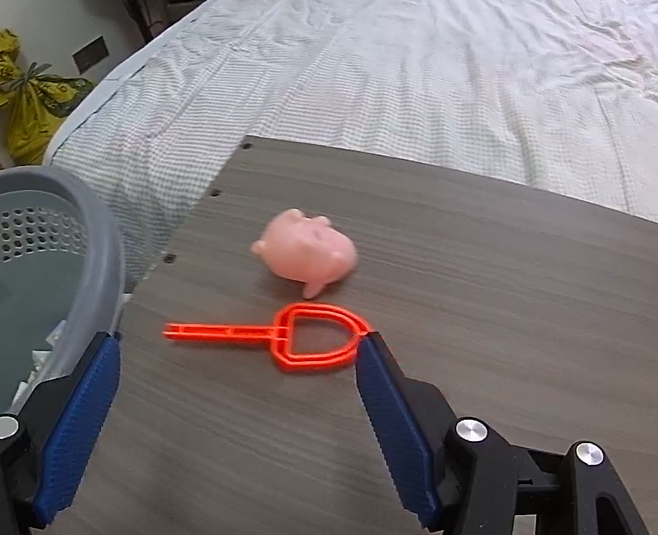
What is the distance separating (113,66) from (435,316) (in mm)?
1742

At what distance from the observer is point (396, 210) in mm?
255

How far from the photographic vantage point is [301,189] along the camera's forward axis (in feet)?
0.894

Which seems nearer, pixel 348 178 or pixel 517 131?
pixel 348 178

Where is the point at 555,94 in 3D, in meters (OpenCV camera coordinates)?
(0.306, -0.211, 0.478)

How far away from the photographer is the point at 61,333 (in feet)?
0.616

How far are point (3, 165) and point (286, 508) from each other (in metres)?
1.426

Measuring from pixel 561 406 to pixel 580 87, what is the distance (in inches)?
19.43

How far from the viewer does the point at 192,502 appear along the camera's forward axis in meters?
0.165

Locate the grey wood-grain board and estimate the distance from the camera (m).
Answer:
(518, 325), 0.205 m

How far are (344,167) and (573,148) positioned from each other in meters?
0.306

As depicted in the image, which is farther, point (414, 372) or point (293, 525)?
point (414, 372)

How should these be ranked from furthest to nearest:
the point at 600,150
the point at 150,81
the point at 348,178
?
the point at 150,81 → the point at 600,150 → the point at 348,178

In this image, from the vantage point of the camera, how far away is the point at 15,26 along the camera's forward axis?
3.204ft

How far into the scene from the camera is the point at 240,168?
0.290m

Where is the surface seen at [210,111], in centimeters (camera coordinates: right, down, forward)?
(-14.2, -19.4, 50.0)

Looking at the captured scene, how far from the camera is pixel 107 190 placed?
0.461m

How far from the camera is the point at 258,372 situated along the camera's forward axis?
20.2cm
